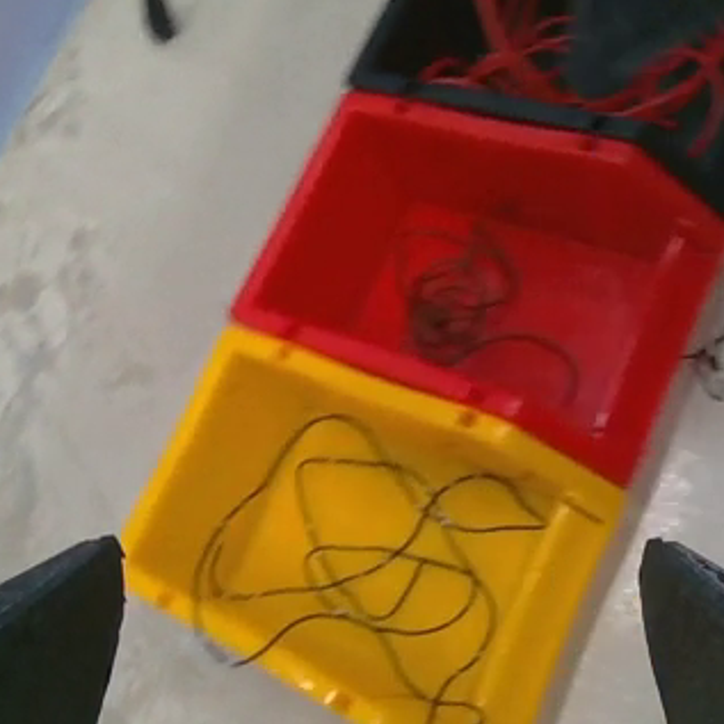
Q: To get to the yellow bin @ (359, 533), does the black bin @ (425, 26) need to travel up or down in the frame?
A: down
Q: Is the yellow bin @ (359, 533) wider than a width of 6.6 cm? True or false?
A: true
